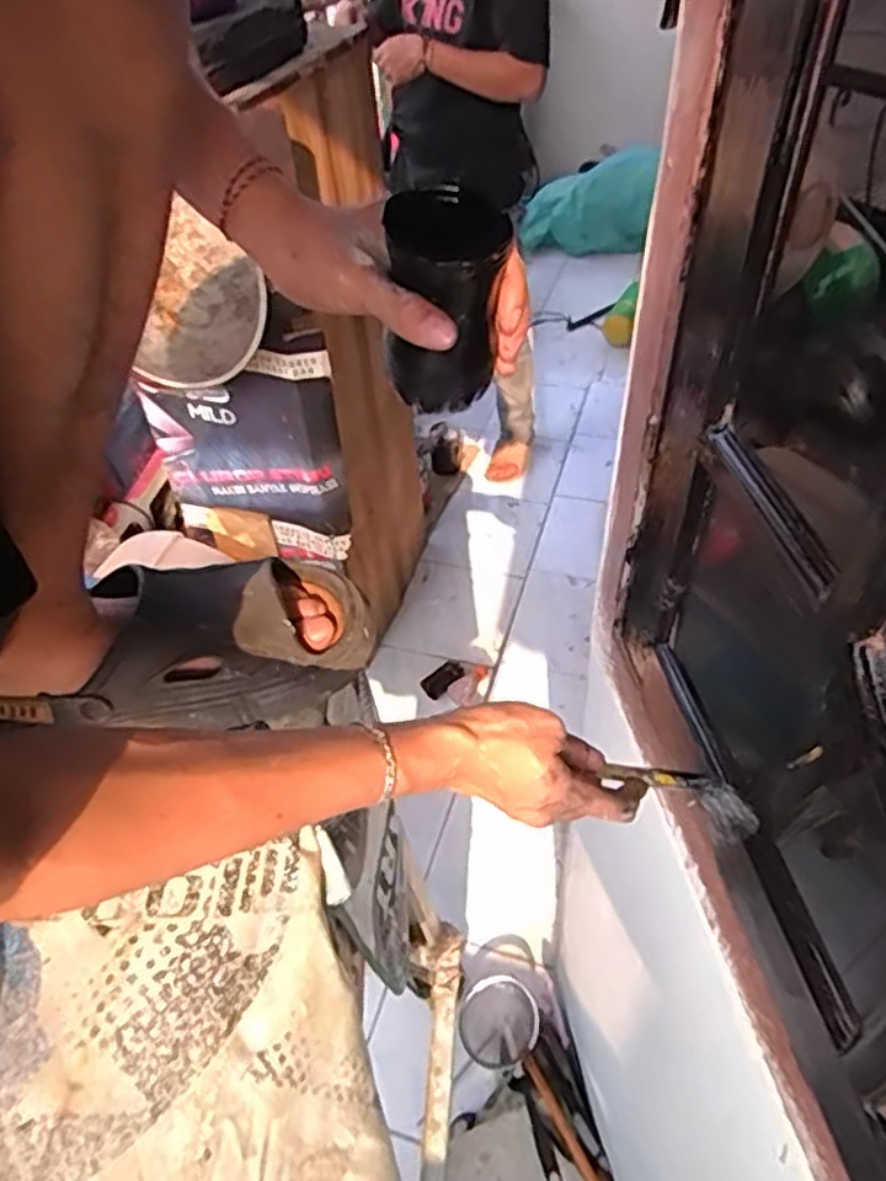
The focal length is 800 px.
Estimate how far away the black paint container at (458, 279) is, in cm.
39.7
